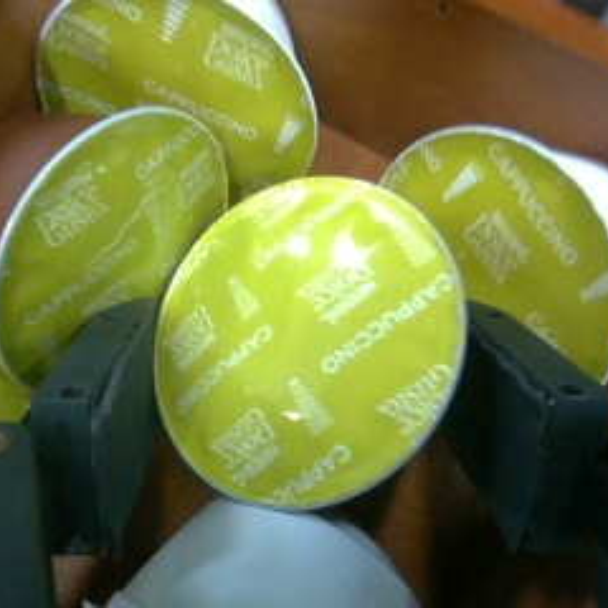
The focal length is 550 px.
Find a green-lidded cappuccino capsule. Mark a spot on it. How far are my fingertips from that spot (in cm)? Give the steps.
Where the fingertips would meet: at (290, 340), depth ≈ 11.4 cm
Green-lidded cappuccino capsule: at (310, 340), depth ≈ 7.3 cm
Ahead = object depth − fingertip depth = 7.3 − 11.4 = -4.1 cm
Right of the fingertips ≈ -0.1 cm
Down from the fingertips ≈ -0.3 cm
Total distance = √(ahead² + right² + down²) = √((-4.1)² + (-0.1)² + (-0.3)²) = 4.1 cm
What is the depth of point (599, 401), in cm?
6.1
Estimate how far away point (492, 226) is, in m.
0.09
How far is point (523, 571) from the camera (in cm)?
8.8
